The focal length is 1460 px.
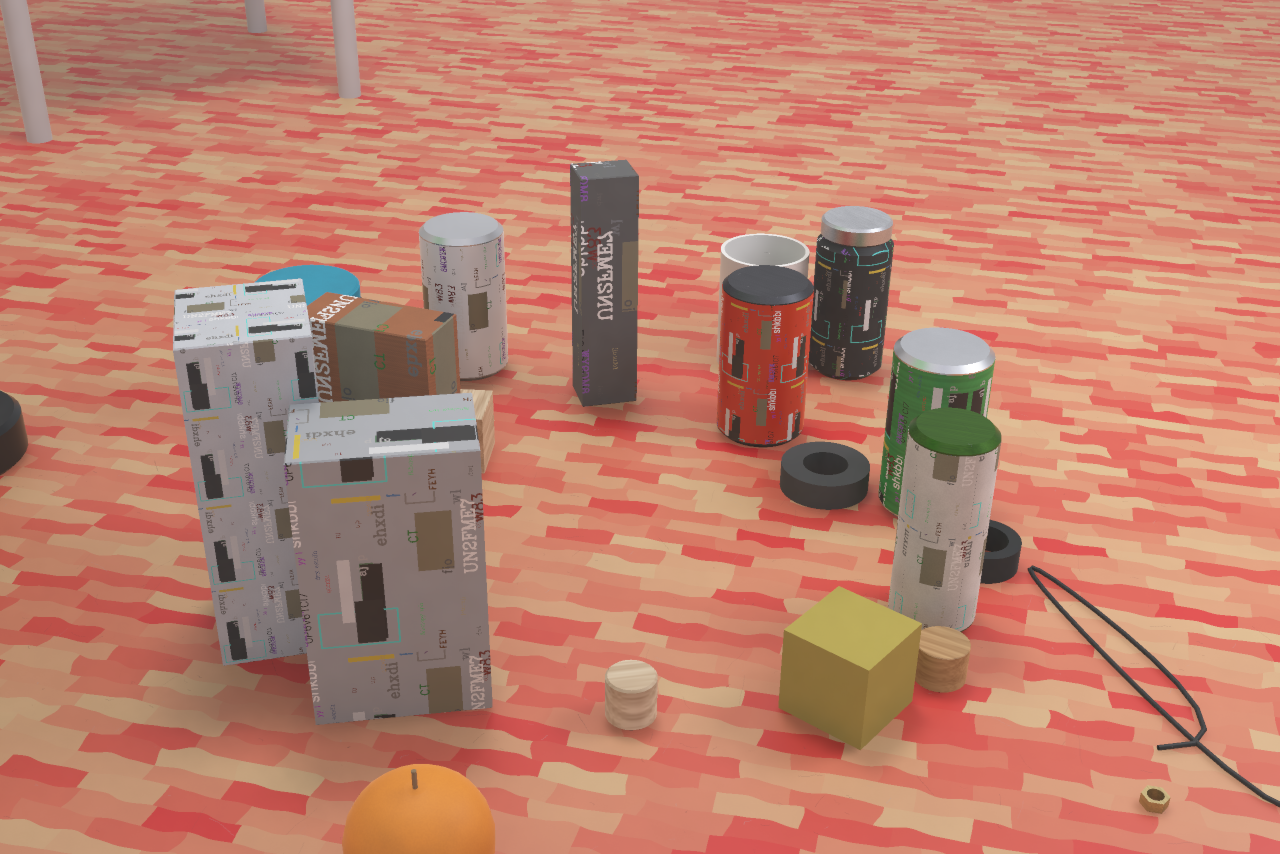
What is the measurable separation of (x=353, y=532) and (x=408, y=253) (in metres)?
0.70

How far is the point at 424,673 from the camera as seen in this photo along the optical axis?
80.4cm

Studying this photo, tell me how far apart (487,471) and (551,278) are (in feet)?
1.16

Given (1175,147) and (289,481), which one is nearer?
(289,481)

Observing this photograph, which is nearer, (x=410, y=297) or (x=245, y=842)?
(x=245, y=842)

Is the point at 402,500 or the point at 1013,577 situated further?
the point at 1013,577

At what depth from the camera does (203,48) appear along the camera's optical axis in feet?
6.78

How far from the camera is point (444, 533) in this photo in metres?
0.76

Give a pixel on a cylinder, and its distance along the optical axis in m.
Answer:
(942, 659), 0.829 m

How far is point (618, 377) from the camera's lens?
113.5cm

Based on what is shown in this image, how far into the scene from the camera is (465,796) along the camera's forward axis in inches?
26.69

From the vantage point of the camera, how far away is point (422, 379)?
85.4 cm

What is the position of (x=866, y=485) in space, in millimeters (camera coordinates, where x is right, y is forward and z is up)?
(159, 1023, -41)

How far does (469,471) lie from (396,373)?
136mm

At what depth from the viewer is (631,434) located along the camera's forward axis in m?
1.10

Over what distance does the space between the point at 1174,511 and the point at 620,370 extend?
41.7 cm

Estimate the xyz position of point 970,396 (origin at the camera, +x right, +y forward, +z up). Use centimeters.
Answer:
(21.4, 94.6, 2.0)

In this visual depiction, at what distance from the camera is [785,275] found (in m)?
1.06
